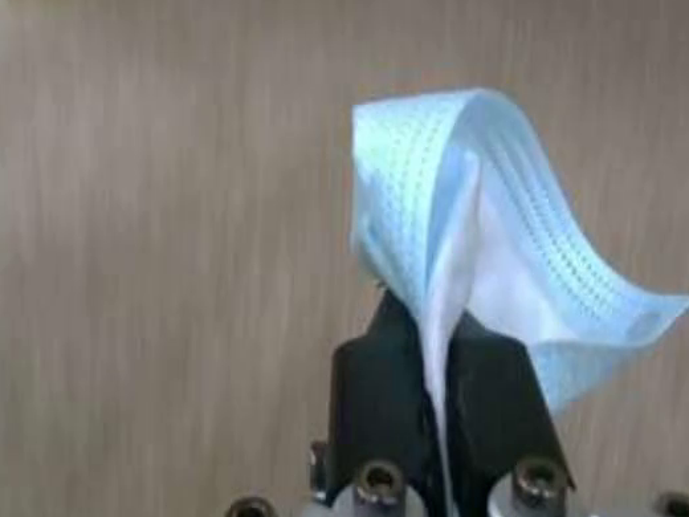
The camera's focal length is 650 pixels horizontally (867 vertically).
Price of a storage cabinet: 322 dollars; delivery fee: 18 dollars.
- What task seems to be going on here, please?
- It looks as though a face mask is being picked up or carried.
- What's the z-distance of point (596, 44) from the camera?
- 16.5 inches
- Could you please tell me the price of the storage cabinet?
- The storage cabinet costs 322 dollars.
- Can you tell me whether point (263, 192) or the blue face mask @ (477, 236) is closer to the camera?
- the blue face mask @ (477, 236)
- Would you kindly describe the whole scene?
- A light blue face mask with a white inner side is pinched and folded between two black gripper fingers. Metal bolts are visible along the bottom edge. Behind it is a plain brownish surface with a streaky look.
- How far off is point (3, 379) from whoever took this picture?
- 9.4 inches
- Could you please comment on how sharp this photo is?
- The photo is rather soft, and the background surface looks streaked, as if by motion blur.
